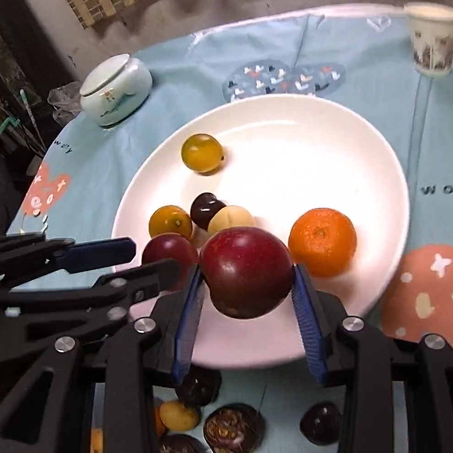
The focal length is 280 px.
Measured from the camera, the closer of the white plate and the red fruit near (246, 266) is the red fruit.
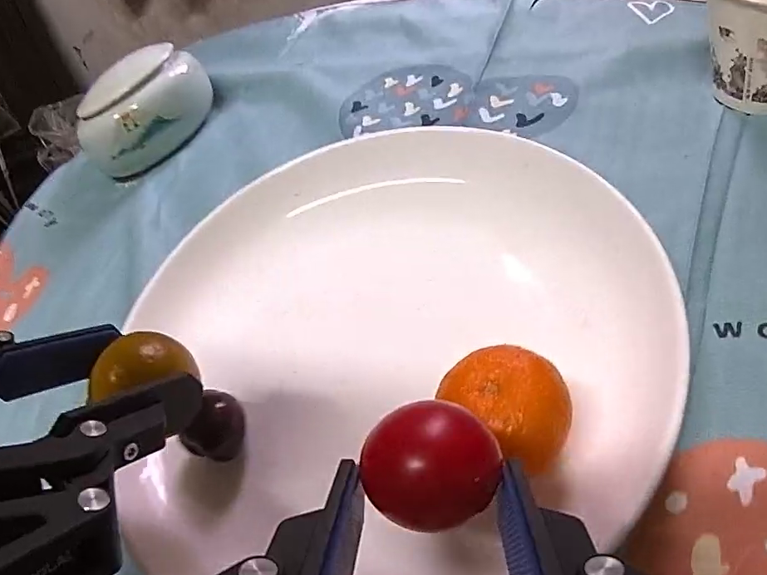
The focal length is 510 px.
Measured from the camera, the closer of the white oval plate and the small dark fruit near (215, 434) is the small dark fruit.
